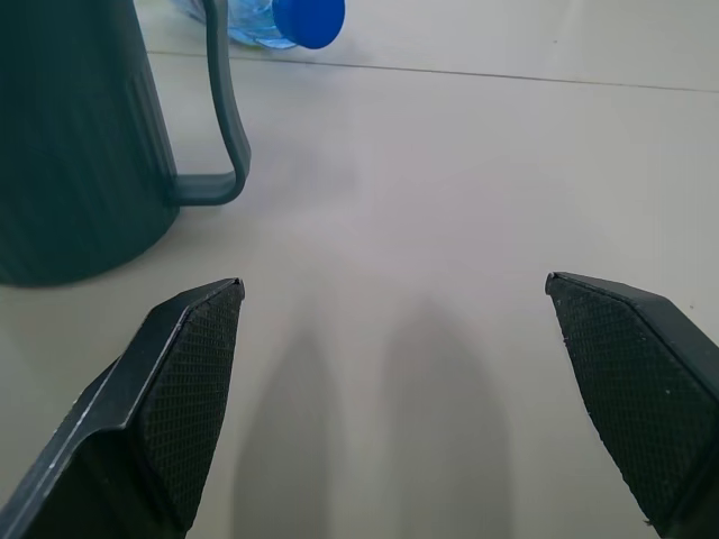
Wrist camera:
point <33, 257> z-depth: 13.1 centimeters
less depth (point <335, 181> vs point <112, 29>): point <112, 29>
point <112, 29>–point <161, 175> distance: 4.5 centimeters
camera-to-point <645, 300> distance: 7.3 centimeters
front-most of point <189, 449>, point <161, 175>: point <189, 449>
point <627, 441> depth: 7.1 centimeters
point <33, 257> ↔ point <189, 449> distance: 10.0 centimeters
